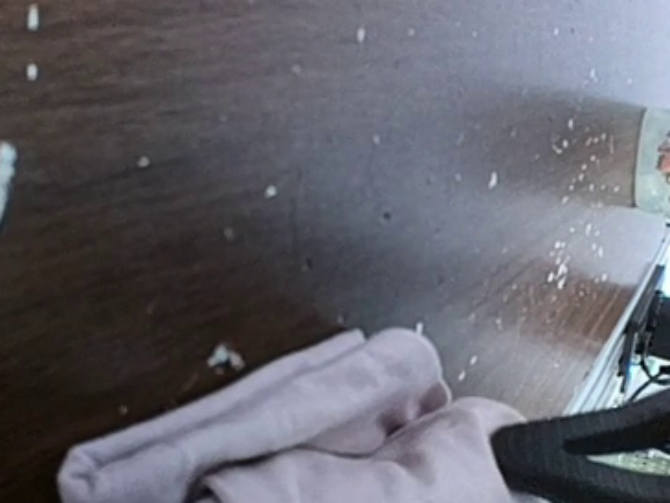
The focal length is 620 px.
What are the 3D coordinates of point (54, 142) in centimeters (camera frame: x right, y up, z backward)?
(-3.0, 1.2, -6.2)

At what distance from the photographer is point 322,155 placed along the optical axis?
0.334 ft

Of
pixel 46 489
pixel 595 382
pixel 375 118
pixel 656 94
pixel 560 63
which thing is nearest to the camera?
pixel 46 489

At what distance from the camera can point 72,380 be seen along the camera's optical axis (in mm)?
69

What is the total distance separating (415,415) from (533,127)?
0.361 ft

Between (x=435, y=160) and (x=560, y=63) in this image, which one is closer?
(x=435, y=160)

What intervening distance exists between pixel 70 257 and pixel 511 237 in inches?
5.85

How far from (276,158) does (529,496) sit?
8.8 centimetres

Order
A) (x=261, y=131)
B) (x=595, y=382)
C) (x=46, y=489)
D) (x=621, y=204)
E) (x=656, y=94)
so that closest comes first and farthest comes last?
(x=46, y=489) < (x=261, y=131) < (x=621, y=204) < (x=595, y=382) < (x=656, y=94)

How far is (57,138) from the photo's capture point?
0.062m

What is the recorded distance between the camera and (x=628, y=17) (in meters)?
0.309

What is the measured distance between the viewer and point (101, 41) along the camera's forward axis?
6.5cm

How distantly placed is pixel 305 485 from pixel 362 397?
0.024 meters

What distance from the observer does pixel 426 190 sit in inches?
5.33

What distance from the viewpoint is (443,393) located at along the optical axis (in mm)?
130

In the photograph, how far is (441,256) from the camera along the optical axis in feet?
0.483

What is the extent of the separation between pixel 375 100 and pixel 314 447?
2.48 inches

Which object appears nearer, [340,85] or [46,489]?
[46,489]

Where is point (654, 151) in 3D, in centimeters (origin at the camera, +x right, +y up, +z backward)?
(21.3, 7.0, -37.3)

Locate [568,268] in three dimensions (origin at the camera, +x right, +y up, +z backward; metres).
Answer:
(0.103, -0.006, -0.261)

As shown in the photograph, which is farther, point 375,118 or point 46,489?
point 375,118

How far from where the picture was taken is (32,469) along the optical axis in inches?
2.56
